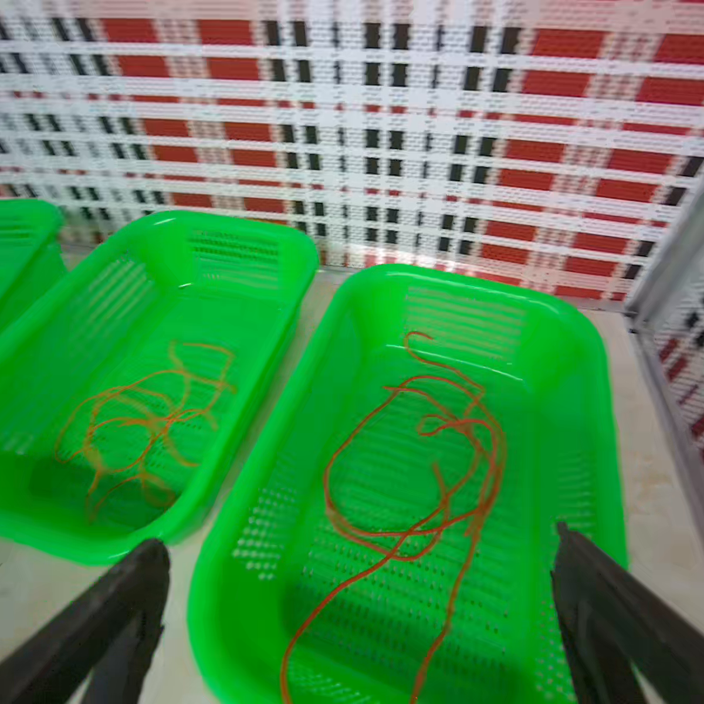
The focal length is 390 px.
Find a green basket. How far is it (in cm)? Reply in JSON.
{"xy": [193, 280], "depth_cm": 56.9}
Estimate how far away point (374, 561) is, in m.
0.339
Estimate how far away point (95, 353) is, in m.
0.467
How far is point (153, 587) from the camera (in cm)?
9.0
